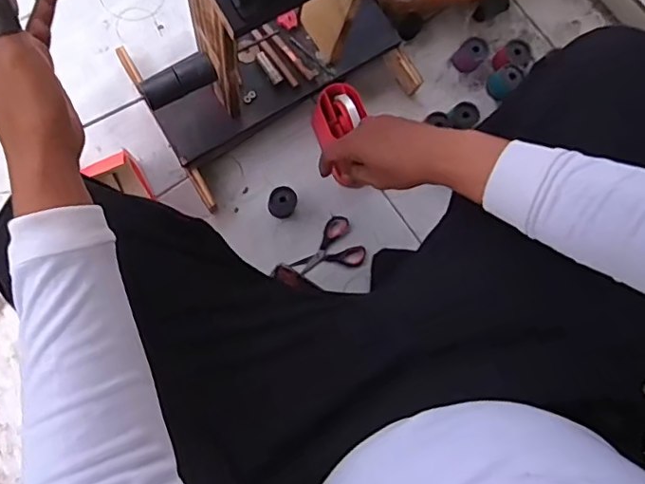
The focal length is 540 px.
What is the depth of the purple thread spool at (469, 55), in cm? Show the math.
Edges: (485, 40), (456, 70)
Actual span ~ 6.9 cm
Apparent span = sqrt((485 - 456)**2 + (70 - 40)**2) = 42 px
Distance from the camera = focal length * actual span / apparent span = 540 * 6.9 / 42 = 88.7 cm
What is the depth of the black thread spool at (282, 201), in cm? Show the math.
Edges: (282, 186), (282, 220)
Actual span ~ 5.4 cm
Apparent span = 220 - 186 = 34 px
Distance from the camera = focal length * actual span / apparent span = 540 * 5.4 / 34 = 85.8 cm
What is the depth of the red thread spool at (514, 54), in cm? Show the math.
Edges: (491, 59), (532, 59)
Actual span ~ 6.8 cm
Apparent span = 532 - 491 = 41 px
Distance from the camera = focal length * actual span / apparent span = 540 * 6.8 / 41 = 89.6 cm
